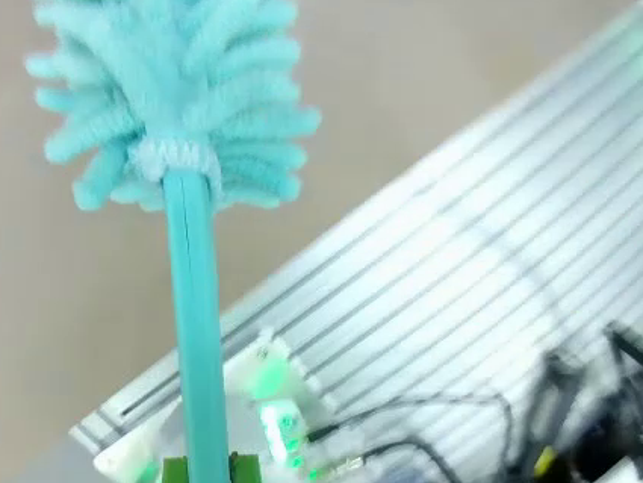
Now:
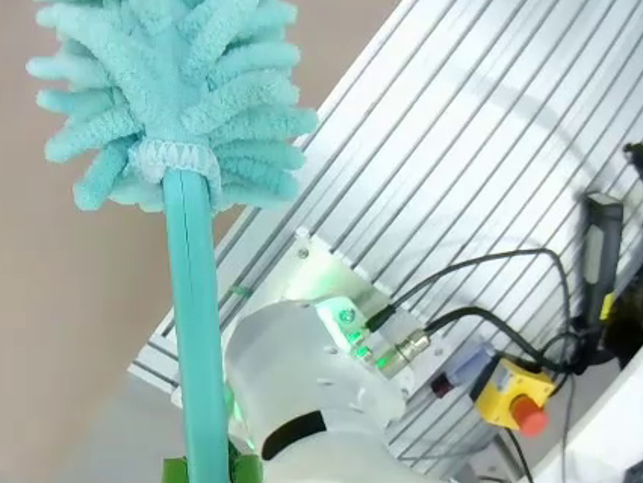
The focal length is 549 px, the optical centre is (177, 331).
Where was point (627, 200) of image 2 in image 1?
[590, 365]
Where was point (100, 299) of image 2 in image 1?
[53, 364]
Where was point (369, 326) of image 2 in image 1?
[309, 437]
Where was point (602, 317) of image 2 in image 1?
[537, 468]
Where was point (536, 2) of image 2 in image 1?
[562, 160]
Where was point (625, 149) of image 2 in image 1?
[606, 326]
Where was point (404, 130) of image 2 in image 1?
[396, 258]
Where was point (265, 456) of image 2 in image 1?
out of view
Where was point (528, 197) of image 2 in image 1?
[497, 346]
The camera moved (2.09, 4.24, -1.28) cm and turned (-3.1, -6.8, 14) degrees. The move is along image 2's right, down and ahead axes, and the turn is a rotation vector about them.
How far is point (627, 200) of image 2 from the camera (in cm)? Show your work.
Same point in image 1: (590, 365)
Lens distortion: too large to triangulate
Depth ≈ 49.6 cm
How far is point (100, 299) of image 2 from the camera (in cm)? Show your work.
Same point in image 1: (53, 364)
Lens distortion: small
With the camera's turn undone = (53, 364) rotated by (3.1, 6.8, -14) degrees = (127, 355)
Parallax in y = 355 - 299 = 56 px
Pixels from centre = 355 - 331 = 24 px
Depth = (focal length × move down - pixels from centre × move ahead) / parallax = (549 × 4.24 - 24 × (-1.28)) / 56 = (2327.76 - (-30.72)) / 56 = 2358.48 / 56 = 42.1 cm
